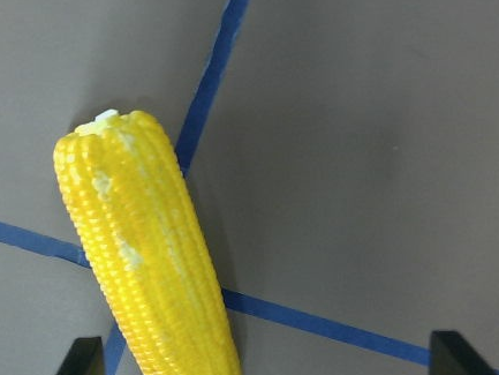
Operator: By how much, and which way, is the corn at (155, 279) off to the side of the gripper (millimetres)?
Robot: 43mm to the left.
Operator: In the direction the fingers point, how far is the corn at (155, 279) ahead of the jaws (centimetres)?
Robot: 7.9cm.
